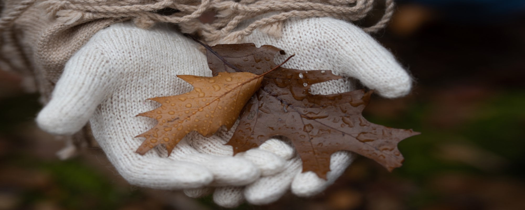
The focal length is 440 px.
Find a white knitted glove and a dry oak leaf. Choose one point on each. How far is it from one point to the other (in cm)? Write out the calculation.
White knitted glove: at (125, 96), depth ≈ 30.8 cm
Dry oak leaf: at (305, 113), depth ≈ 30.7 cm
Offset across the image ≈ 12.8 cm
Depth offset = 30.8 − 30.7 = 0.1 cm
Straight-line distance = √(offset across the image² + depth offset²) = √(12.8² + 0.1²) = 12.8 cm
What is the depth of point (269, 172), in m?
0.284
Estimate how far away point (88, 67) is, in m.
0.283
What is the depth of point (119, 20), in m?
0.338
